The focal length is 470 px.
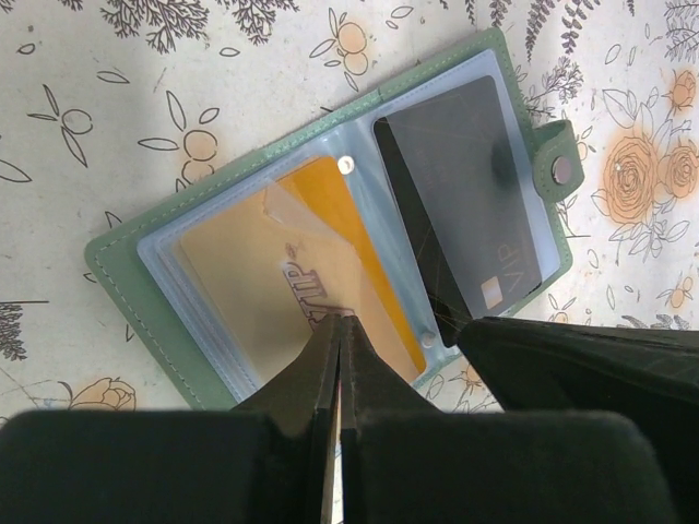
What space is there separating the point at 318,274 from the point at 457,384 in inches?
3.22

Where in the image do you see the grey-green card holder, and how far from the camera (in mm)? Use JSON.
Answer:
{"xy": [117, 262], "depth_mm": 127}

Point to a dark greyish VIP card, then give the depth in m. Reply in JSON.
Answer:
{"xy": [462, 187], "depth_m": 0.167}

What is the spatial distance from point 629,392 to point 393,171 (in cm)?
9.2

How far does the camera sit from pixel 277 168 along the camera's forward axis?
14.2cm

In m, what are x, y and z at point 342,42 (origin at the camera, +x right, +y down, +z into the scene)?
(-0.002, -0.071, 0.152)

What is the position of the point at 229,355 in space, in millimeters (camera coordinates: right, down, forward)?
(-36, 28, 141)

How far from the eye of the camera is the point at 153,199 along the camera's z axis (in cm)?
13.2

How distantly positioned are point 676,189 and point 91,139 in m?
0.262

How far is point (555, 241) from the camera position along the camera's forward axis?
19.6 cm

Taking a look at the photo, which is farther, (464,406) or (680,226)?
(680,226)

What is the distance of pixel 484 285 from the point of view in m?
0.177

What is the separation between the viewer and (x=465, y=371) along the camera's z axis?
19.1 centimetres

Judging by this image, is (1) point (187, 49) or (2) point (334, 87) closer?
(1) point (187, 49)

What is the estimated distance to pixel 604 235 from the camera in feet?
0.716

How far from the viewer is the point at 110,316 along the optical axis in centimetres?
13.1

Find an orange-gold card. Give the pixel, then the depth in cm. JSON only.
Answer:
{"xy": [245, 273], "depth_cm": 13.8}

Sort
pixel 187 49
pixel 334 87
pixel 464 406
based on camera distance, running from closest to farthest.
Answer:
pixel 187 49 < pixel 334 87 < pixel 464 406

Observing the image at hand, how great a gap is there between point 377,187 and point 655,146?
0.525 ft

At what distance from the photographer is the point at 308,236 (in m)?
0.145
